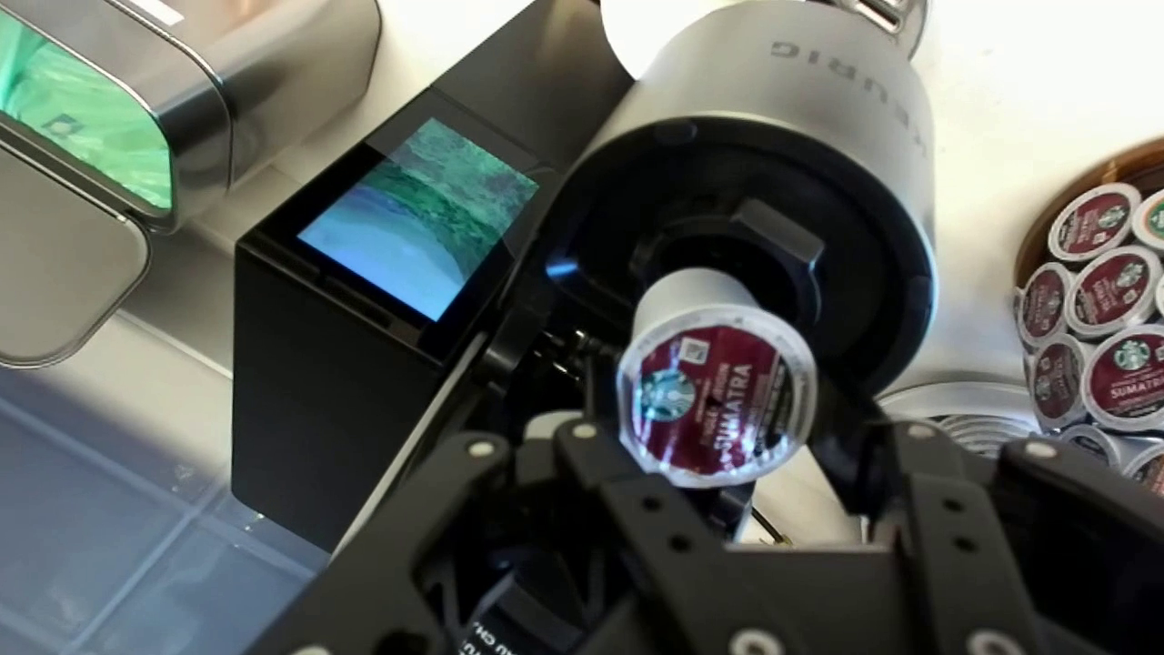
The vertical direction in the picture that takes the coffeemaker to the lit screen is down.
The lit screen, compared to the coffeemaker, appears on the left side in the image.
